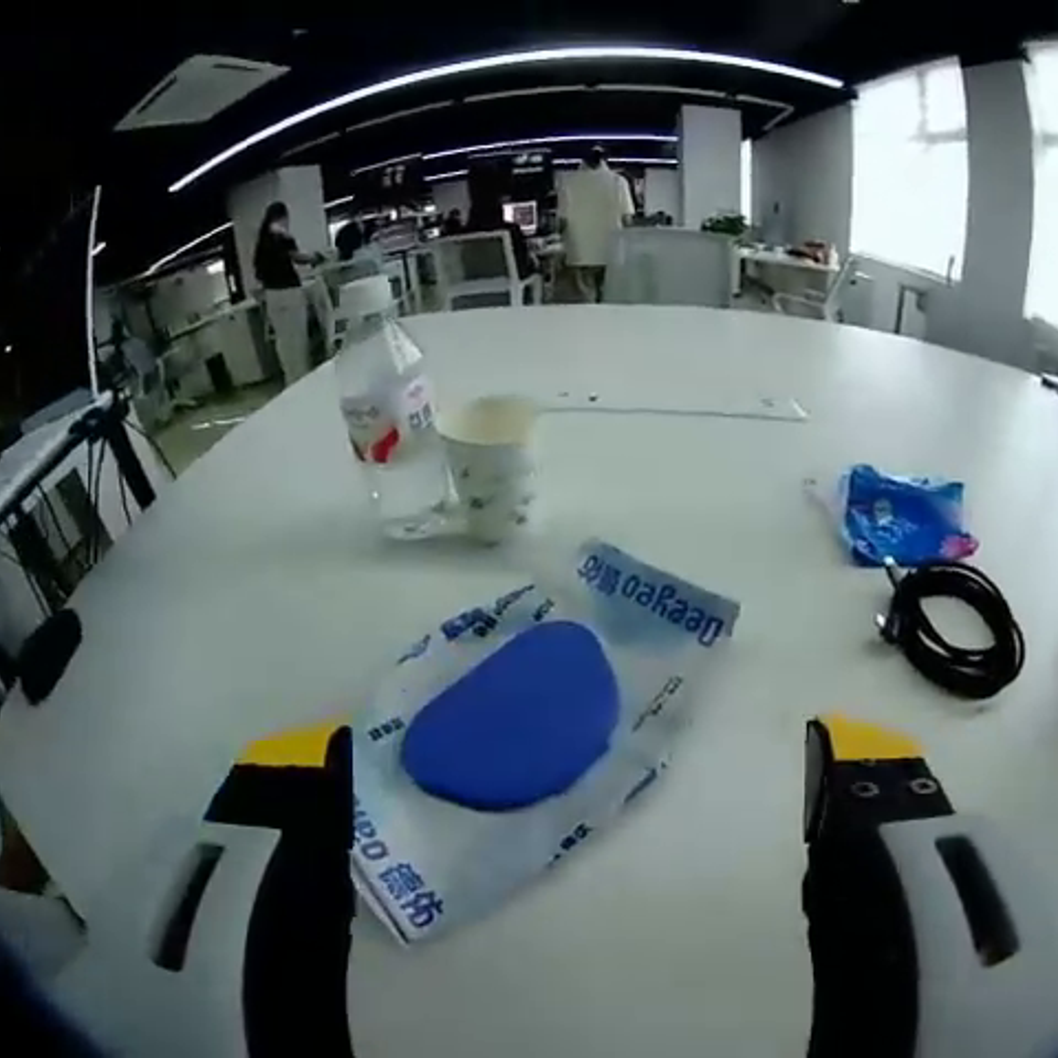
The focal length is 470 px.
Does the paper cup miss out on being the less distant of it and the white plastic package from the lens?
Yes

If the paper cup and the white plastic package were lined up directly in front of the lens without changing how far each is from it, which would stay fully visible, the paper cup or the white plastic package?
The white plastic package

